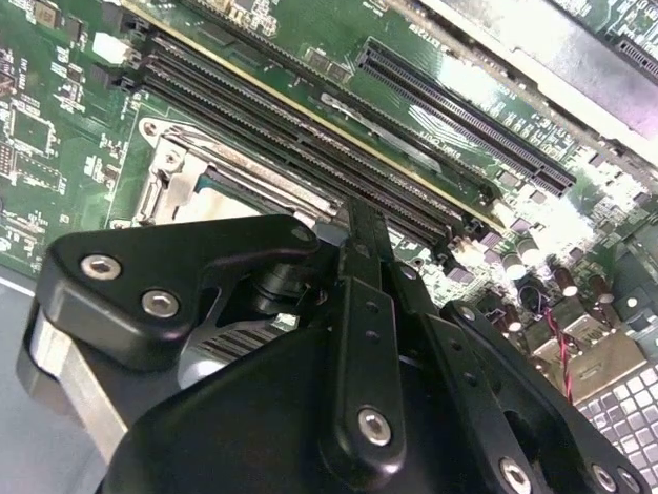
Prompt: the depth at the spot at (x=508, y=230), in inches? Round it. Number only.
Response: 7

Prompt: Out of the spot at (x=169, y=232) and the spot at (x=35, y=129), which one is the farther away?
Response: spot at (x=35, y=129)

Prompt: depth of the spot at (x=657, y=348)
Answer in inches. Round it. Number only.
Response: 6

Prompt: i need the depth for the spot at (x=212, y=117)
Answer in inches. Round it. Number only.
Response: 6

Prompt: please estimate depth for the spot at (x=58, y=230)
Answer in inches. Round it. Number only.
Response: 8

Prompt: Please tell me the depth of the spot at (x=610, y=108) as seen from the camera. Answer in inches. Round it. Number only.
Response: 3

